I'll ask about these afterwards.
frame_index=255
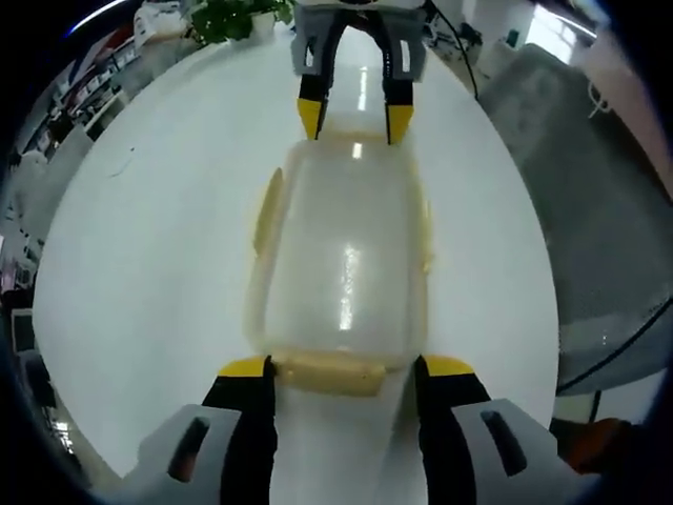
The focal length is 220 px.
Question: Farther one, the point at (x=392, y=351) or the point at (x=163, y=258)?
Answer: The point at (x=163, y=258).

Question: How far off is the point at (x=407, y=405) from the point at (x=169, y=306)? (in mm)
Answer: 186 mm.

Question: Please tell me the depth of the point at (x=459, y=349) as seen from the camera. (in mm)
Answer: 123 mm.

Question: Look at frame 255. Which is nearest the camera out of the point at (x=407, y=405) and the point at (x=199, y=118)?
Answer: The point at (x=407, y=405).

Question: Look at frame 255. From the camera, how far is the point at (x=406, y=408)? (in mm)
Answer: 109 mm.

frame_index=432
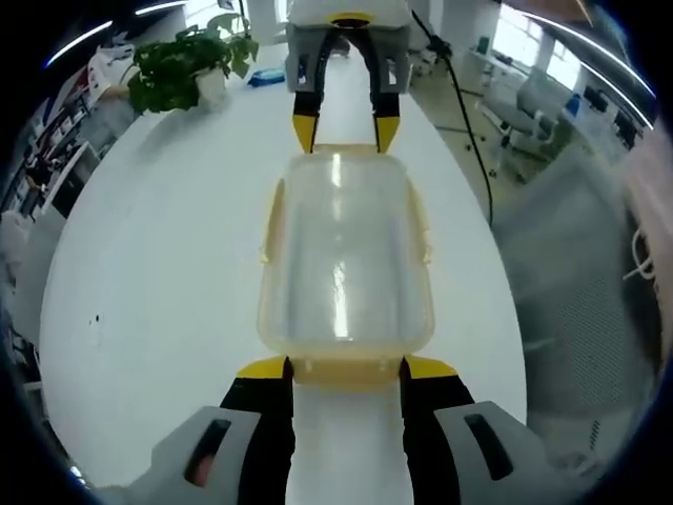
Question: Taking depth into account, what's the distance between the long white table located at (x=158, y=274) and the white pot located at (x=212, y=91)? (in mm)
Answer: 476 mm.

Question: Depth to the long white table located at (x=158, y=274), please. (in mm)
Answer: 213 mm.

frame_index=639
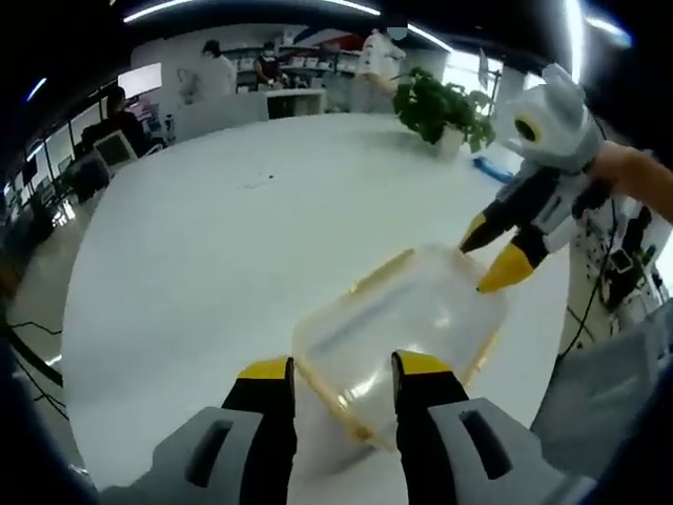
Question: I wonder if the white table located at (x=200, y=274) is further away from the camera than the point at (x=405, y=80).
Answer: No.

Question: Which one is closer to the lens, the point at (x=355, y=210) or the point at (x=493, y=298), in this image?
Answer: The point at (x=493, y=298).

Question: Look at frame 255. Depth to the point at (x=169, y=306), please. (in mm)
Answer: 134 mm.

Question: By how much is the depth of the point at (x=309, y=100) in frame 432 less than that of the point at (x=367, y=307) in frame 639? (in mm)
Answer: 70 mm.

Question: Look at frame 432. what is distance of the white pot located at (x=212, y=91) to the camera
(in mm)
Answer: 380 mm.

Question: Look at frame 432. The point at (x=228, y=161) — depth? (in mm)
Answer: 308 mm.

